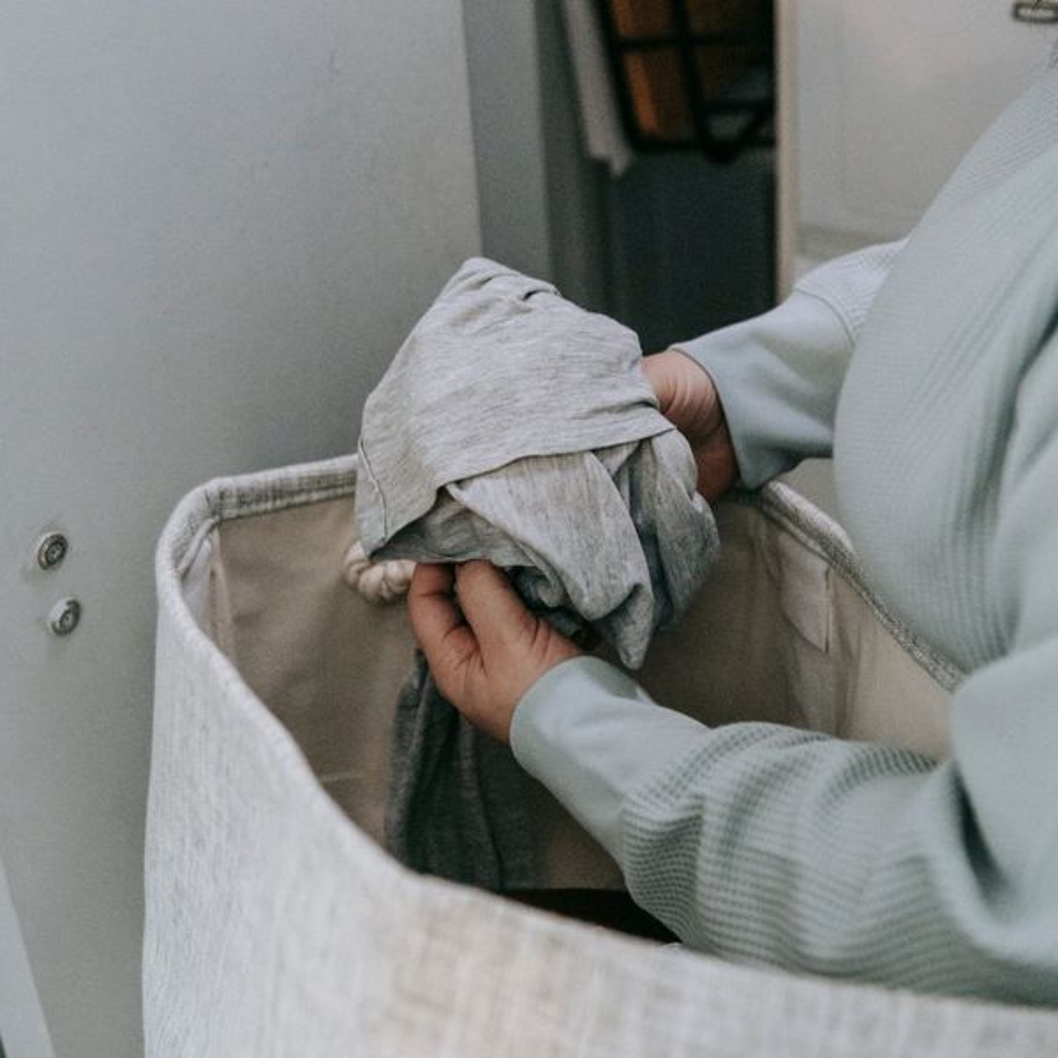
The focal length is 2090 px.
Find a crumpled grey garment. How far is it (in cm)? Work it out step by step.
Pixel: (526, 501)
Opposite edges: (473, 882), (547, 284)
Span in the image = √((547 − 473)² + (882 − 284)²) = 603 px
Actual span ≈ 37.0 cm
Distance from the camera = focal length × actual span ÷ span in the image = 2090 × 37.0 ÷ 603 = 128.2 cm
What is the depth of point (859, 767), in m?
1.09
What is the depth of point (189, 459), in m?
1.38
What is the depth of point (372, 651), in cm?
149.9
